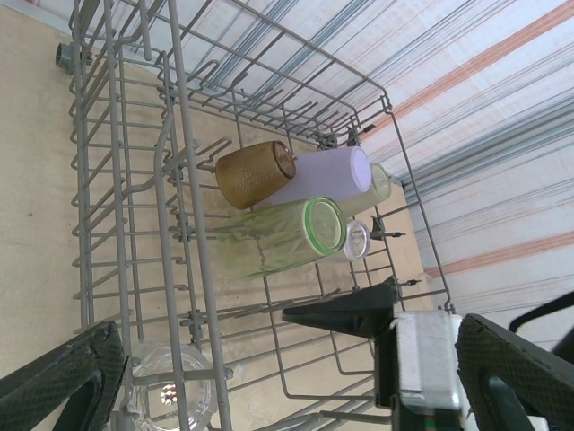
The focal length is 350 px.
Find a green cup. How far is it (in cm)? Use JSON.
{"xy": [287, 235], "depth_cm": 34.8}
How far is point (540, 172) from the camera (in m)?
0.780
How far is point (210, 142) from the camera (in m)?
0.525
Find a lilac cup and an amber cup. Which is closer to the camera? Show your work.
Lilac cup: pixel (318, 175), depth ≈ 45.0 cm
Amber cup: pixel (256, 173), depth ≈ 40.8 cm
Comparison: 40.8 < 45.0
Answer: amber cup
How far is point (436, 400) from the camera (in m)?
0.147
